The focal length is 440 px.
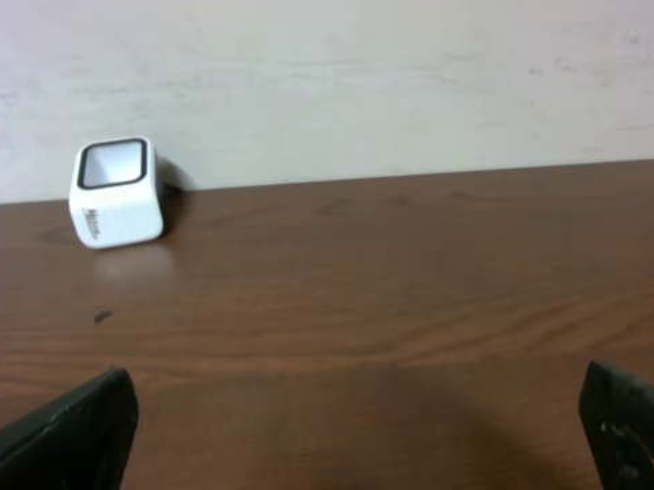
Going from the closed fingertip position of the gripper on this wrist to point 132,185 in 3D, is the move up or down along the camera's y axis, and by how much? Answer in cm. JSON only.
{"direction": "up", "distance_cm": 9.7}

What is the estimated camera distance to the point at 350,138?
577 millimetres

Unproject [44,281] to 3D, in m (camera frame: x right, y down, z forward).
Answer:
(-0.278, 0.036, 0.448)

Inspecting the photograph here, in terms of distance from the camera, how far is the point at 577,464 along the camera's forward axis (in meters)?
0.238

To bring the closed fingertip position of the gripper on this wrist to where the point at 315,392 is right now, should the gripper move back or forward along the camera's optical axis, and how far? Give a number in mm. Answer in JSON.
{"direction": "forward", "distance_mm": 206}

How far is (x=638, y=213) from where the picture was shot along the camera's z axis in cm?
47.1

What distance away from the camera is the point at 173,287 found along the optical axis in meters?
0.420

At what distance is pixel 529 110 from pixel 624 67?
4.88 inches

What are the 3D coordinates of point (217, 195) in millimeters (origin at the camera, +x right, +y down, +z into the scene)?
(-145, -66, 595)

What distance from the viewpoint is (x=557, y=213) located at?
48.5cm

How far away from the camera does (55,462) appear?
0.074 meters

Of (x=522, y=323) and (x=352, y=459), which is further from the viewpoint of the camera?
(x=522, y=323)

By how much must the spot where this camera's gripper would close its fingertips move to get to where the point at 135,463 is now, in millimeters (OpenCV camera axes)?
(-119, 96, 174)

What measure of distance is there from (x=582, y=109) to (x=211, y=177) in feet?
1.638

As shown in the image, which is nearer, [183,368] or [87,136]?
[183,368]

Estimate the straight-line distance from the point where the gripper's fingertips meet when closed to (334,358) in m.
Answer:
0.235

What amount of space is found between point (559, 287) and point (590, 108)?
31.8 cm

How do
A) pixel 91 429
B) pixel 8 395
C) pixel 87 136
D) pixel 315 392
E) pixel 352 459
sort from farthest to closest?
pixel 87 136 → pixel 8 395 → pixel 315 392 → pixel 352 459 → pixel 91 429

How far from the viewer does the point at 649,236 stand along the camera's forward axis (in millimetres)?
429

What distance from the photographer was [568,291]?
36.4 cm

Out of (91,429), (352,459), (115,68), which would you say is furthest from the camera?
(115,68)

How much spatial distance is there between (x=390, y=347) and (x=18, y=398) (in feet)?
0.875

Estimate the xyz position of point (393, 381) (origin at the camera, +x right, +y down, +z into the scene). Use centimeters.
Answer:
(4.6, 9.4, 30.2)

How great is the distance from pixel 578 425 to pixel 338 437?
146mm

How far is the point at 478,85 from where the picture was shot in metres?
0.541

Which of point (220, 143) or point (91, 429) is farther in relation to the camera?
point (220, 143)

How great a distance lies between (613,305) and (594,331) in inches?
1.65
